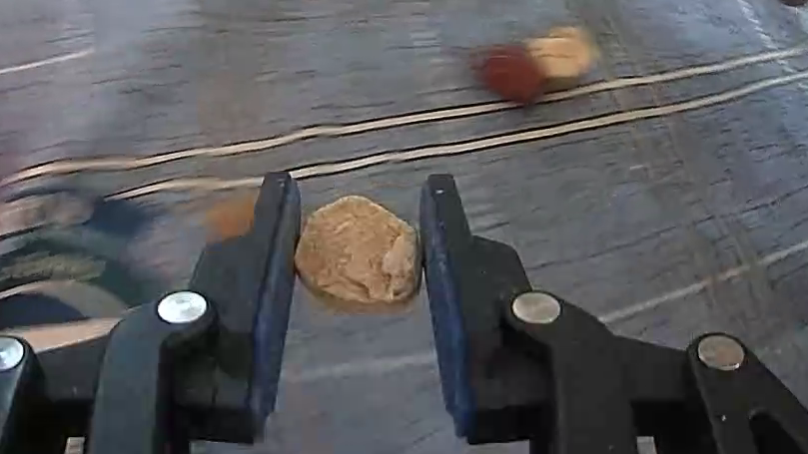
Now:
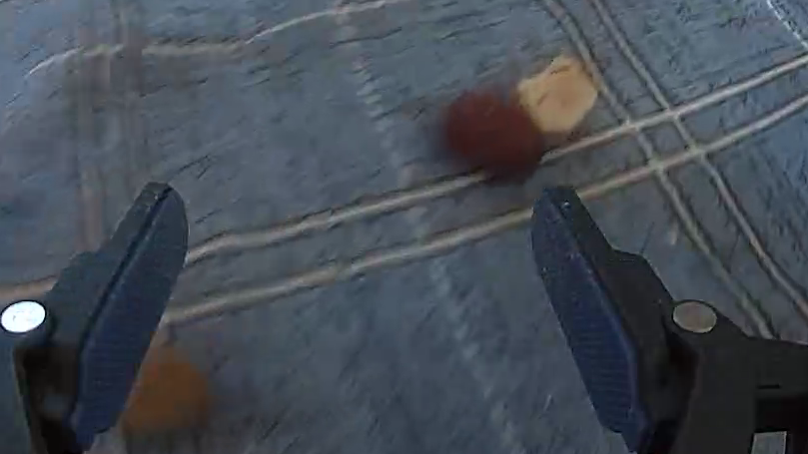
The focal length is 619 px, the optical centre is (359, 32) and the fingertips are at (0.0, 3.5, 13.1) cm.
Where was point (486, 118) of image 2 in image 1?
[503, 65]
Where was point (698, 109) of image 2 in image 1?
[670, 79]
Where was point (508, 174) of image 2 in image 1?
[518, 105]
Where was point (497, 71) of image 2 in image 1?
[520, 32]
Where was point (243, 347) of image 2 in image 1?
[311, 203]
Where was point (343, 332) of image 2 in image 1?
[388, 200]
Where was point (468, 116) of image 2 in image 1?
[491, 62]
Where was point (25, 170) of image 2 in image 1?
[155, 71]
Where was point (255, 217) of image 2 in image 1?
[330, 117]
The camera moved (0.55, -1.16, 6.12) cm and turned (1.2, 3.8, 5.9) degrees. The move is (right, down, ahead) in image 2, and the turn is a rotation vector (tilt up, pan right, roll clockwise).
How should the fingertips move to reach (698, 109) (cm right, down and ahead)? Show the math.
Same point in image 1: (670, 79)
Lens distortion: large, but it mostly cancels out here
Corrected for the turn = (670, 79) rotated by (-1.2, -3.8, -5.9) degrees = (624, 61)
Disparity in x = 624 - 698 = -74 px
Pixels from centre = 624 - 359 = 265 px
Depth = (focal length * move right - pixels from centre * move ahead) / disparity = (619 * 0.55 - 265 * 6.12) / (-74) = (340.45 - 1621.8) / (-74) = -1281.35 / (-74) = 17.3 cm
Right of the camera: about 10.7 cm
Down from the camera: about 2.4 cm
From the fingertips = (right, down, depth) - fingertips = (10.7, 2.4, 17.3) - (0.0, 3.5, 13.1) = (10.7, -1.1, 4.2) cm
Between the fingers? no
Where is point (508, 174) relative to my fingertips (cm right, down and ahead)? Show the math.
Same point in image 1: (518, 105)
Lens distortion: small
Corrected for the turn = (518, 105) rotated by (-1.2, -3.8, -5.9) degrees = (482, 103)
Disparity in y = 103 - 174 = -71 px
Pixels from centre = 103 - 32 = 71 px
Depth = (focal length * move down - pixels from centre * move ahead) / disparity = (619 * (-1.16) - 71 * 6.12) / (-71) = (-718.04 - 434.52) / (-71) = -1152.56 / (-71) = 16.2 cm
Right of the camera: about 4.1 cm
Down from the camera: about 3.9 cm
From the fingertips = (right, down, depth) - fingertips = (4.1, 3.9, 16.2) - (0.0, 3.5, 13.1) = (4.1, 0.4, 3.1) cm
Between the fingers? no
